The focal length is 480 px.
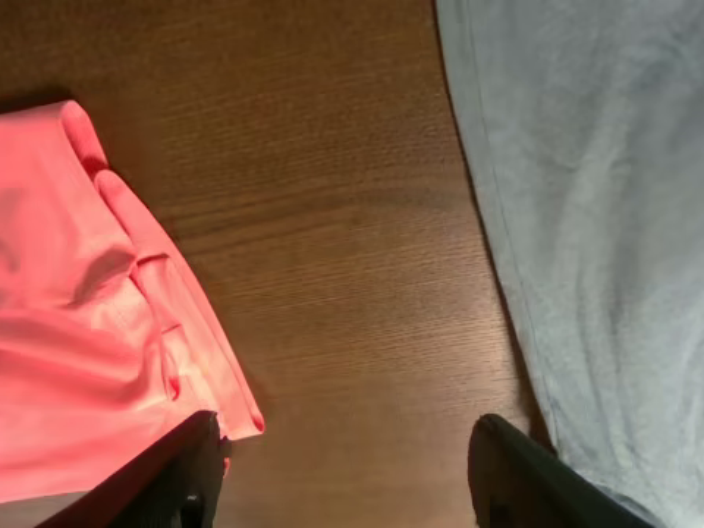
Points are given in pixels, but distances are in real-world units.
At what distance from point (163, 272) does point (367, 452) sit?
0.554ft

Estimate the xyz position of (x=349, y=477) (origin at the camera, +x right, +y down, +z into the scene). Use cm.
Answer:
(-0.1, 14.0, 31.2)

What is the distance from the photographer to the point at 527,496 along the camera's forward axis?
0.225 ft

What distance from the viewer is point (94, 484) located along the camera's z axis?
0.311m

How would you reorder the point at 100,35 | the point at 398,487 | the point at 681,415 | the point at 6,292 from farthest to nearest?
the point at 398,487 > the point at 681,415 > the point at 6,292 > the point at 100,35

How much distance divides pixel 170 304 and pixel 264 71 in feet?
0.413

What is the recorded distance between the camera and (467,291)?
0.256 meters

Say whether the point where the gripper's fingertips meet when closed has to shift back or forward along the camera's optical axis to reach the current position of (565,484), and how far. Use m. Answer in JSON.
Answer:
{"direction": "back", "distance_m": 0.030}

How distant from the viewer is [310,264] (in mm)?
250

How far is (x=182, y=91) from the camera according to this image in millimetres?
216

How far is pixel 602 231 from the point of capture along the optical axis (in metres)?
0.226

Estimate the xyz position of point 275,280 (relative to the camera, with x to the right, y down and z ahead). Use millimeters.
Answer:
(-41, 9, 254)

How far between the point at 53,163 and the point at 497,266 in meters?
0.221

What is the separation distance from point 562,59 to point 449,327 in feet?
0.467

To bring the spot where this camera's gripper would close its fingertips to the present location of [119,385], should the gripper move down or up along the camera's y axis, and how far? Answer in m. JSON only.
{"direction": "down", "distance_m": 0.029}

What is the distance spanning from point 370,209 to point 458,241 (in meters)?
0.048

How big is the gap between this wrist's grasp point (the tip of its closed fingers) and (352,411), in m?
0.203

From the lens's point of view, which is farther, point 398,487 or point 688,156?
point 398,487

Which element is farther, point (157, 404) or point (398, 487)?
point (398, 487)

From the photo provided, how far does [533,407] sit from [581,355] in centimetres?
5.2

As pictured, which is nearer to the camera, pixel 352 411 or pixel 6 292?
pixel 6 292

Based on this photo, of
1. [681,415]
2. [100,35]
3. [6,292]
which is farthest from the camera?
[681,415]

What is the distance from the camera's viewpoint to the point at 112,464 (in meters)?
0.304

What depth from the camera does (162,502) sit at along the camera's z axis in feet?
0.216

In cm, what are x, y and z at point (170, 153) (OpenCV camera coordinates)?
(-8.7, -5.3, 22.7)

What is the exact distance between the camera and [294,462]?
30.7 cm

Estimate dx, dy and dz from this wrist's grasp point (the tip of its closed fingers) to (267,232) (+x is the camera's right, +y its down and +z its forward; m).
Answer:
(-0.042, -0.051, 0.148)
